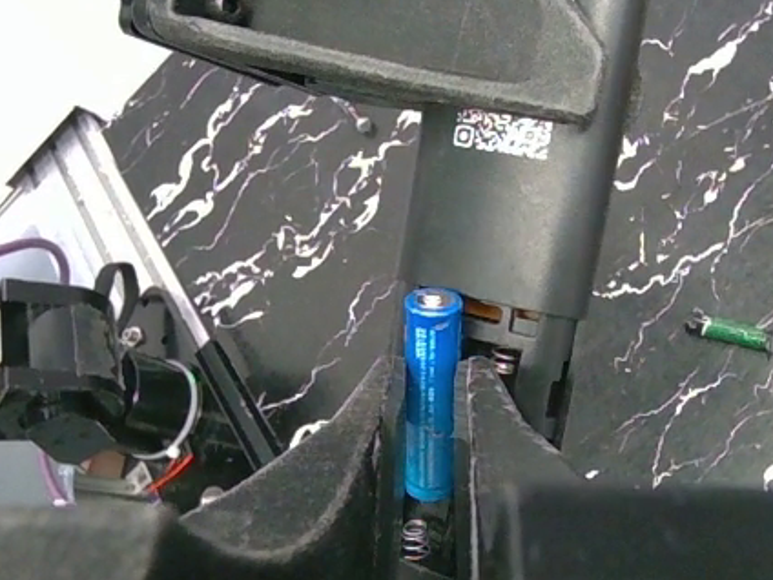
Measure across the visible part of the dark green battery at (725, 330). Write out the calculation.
Real span ≈ 3.9 cm
Edges: (690, 321), (770, 342)
Apparent span = √((770 - 690)² + (342 - 321)²) = 83 px
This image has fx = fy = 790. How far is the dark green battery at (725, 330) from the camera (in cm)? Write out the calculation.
Depth = focal length · real span / apparent span = 790 · 3.9 / 83 = 37.1 cm
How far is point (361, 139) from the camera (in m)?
0.542
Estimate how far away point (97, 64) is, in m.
0.672
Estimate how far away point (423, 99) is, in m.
0.143
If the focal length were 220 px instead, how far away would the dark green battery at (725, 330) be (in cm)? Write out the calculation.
Depth = focal length · real span / apparent span = 220 · 3.9 / 83 = 10.3 cm
